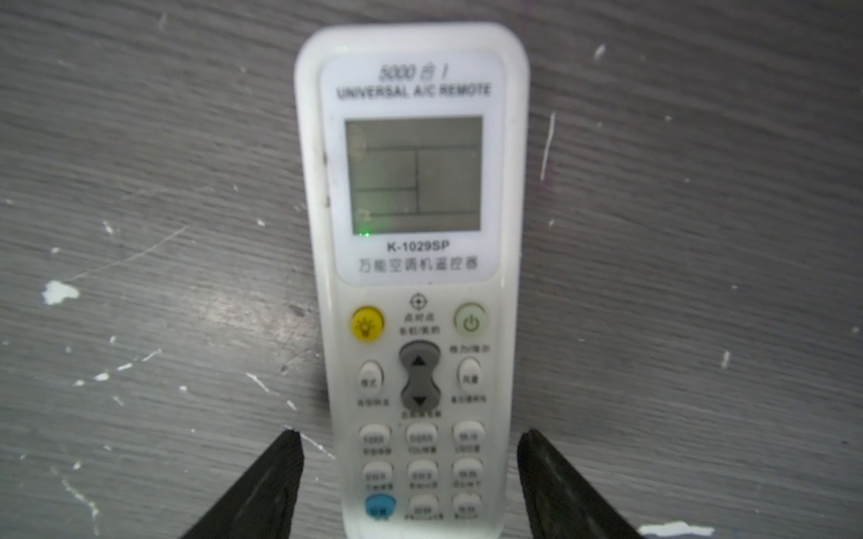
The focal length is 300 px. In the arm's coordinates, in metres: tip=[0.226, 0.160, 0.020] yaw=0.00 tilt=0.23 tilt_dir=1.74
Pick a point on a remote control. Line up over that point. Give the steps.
Remote control: at (411, 96)
Going straight down, the gripper lands at: (407, 445)
Offset right in the picture ≈ 0.001 m
Offset up in the picture ≈ 0.090 m
Picture right, in the arm's axes = (cos(yaw), sin(yaw)) = (cos(0.00), sin(0.00)) = (1.000, 0.000)
Picture up, in the arm's axes = (-sin(yaw), cos(yaw)) = (0.000, 1.000)
Move = offset right * picture right + offset up * picture up = 0.001 * (1.000, 0.000) + 0.090 * (0.000, 1.000) = (0.001, 0.090) m
Goal = tip + move = (0.226, 0.160) + (0.001, 0.090) = (0.227, 0.250) m
Length of the move = sqrt(0.001^2 + 0.090^2) = 0.090 m
Already lined up (within 0.02 m)? 0.090 >= 0.02, so no
